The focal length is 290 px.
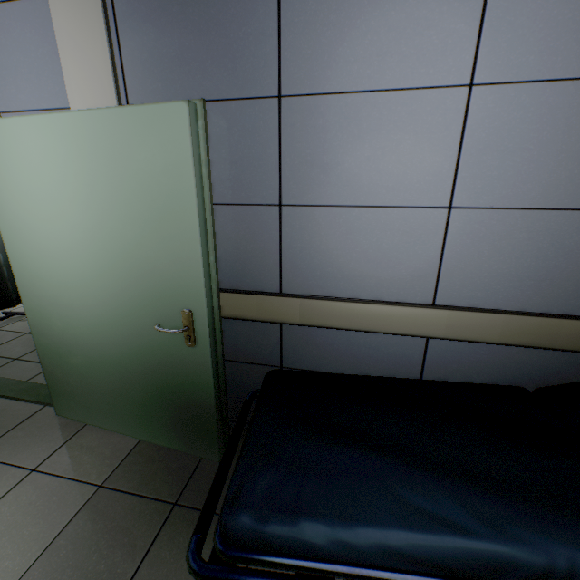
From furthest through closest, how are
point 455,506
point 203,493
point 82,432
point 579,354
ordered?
point 82,432, point 203,493, point 579,354, point 455,506

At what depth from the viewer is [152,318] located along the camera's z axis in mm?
1659

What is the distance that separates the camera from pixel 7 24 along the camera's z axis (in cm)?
151

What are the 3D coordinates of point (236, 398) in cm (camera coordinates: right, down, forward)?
(-36, 73, 197)

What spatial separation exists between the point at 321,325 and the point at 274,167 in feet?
2.85

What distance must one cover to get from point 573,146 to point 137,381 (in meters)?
2.54

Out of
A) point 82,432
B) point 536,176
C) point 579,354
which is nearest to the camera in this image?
point 536,176

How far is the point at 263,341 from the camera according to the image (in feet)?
5.86

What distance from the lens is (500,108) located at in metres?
1.20

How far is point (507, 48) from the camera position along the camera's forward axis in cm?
114

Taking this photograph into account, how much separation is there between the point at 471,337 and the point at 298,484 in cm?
112

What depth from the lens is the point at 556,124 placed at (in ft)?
3.87

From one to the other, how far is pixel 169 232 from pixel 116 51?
0.94m

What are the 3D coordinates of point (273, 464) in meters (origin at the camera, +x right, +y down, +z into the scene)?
(-0.06, 0.58, 0.96)

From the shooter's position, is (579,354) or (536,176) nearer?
(536,176)

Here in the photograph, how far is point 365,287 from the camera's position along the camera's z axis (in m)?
1.55

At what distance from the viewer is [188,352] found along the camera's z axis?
166 cm

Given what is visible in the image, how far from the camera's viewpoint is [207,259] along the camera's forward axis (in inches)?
58.3

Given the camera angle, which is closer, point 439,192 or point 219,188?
point 439,192

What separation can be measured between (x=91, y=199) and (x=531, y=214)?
2.14 meters

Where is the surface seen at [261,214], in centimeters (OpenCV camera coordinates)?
(-15, -40, 155)

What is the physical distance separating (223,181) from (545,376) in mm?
1958

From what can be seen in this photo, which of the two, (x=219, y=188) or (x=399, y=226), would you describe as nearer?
(x=399, y=226)
